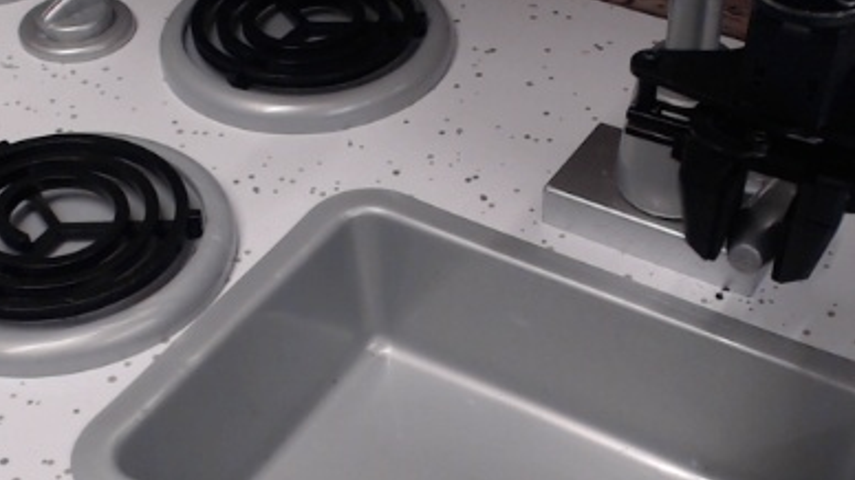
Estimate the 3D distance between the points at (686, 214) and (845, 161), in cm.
5.7
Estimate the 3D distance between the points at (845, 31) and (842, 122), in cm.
3.5
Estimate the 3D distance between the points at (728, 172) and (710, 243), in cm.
2.7
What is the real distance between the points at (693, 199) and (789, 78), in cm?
5.9
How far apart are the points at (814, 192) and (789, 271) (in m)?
0.037
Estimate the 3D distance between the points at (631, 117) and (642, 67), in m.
0.022
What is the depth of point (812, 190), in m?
0.421
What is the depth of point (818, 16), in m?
0.373
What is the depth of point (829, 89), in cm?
39.8
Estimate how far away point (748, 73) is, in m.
0.406
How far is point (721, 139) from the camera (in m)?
0.433
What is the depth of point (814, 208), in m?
0.425
